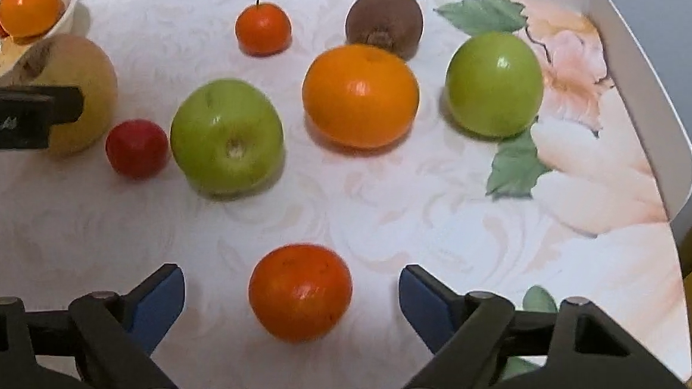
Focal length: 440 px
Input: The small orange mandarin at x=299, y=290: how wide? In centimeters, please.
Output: Approximately 3.7 centimeters.
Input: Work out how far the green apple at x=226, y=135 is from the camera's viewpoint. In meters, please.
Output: About 0.187 meters.
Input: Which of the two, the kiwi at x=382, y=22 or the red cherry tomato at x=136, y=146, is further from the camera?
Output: The kiwi is the more distant one.
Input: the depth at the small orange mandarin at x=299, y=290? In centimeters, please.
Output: 14.7 centimeters, roughly.
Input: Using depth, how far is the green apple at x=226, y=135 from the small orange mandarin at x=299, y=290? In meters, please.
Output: roughly 0.075 meters
